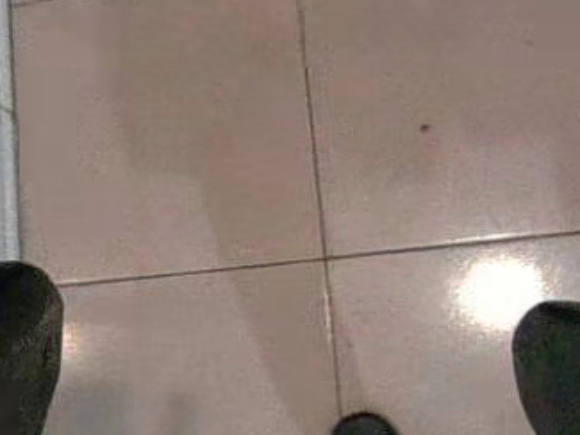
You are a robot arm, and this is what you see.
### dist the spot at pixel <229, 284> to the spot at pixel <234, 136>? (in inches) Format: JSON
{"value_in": 5.4}

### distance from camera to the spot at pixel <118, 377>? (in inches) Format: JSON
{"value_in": 25.9}

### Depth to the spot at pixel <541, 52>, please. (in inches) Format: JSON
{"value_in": 26.1}

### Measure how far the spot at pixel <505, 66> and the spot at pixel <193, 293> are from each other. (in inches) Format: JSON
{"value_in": 13.5}

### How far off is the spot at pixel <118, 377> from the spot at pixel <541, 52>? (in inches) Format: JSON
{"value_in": 18.8}

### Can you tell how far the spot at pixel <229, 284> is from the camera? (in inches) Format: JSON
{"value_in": 26.0}

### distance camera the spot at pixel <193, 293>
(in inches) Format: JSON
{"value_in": 26.1}

